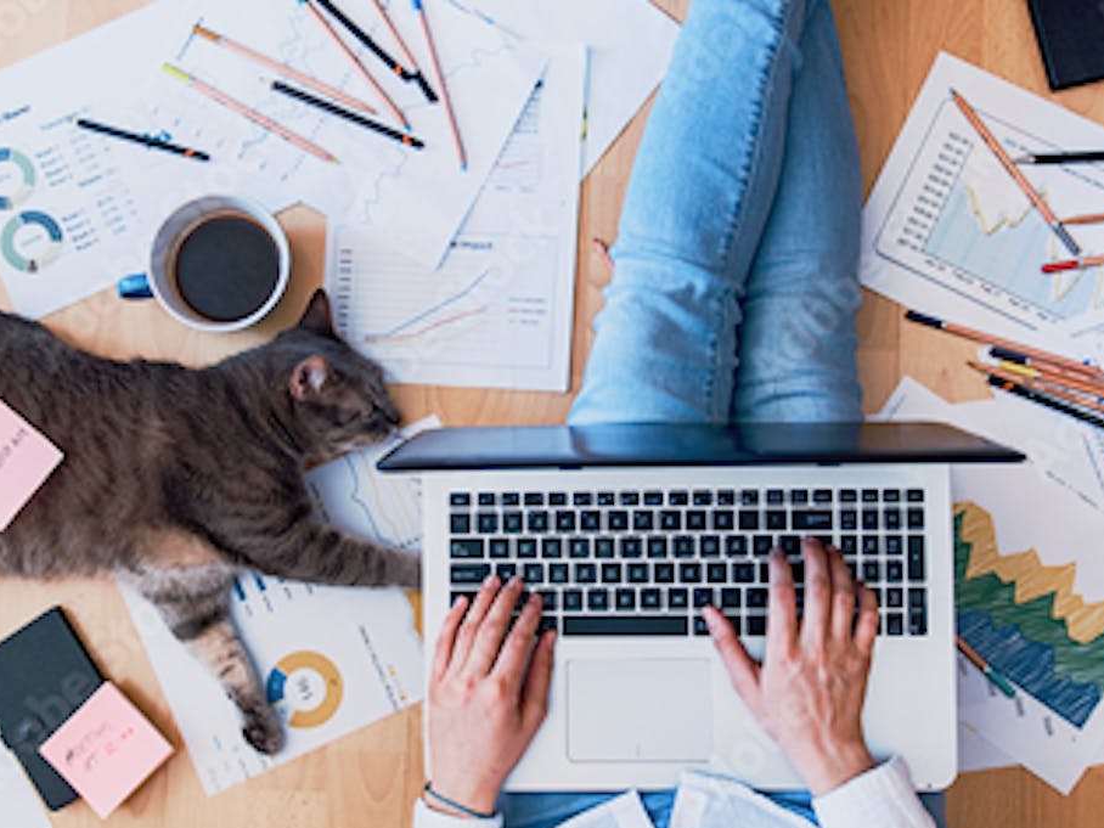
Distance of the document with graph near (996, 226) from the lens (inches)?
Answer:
41.5in
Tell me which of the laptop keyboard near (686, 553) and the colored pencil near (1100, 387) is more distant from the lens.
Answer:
the colored pencil
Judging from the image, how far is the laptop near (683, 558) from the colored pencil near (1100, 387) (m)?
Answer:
0.428m
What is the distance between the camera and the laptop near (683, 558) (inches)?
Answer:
34.4in
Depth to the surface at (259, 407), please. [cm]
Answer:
103.9cm
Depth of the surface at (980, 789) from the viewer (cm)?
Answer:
103.0cm
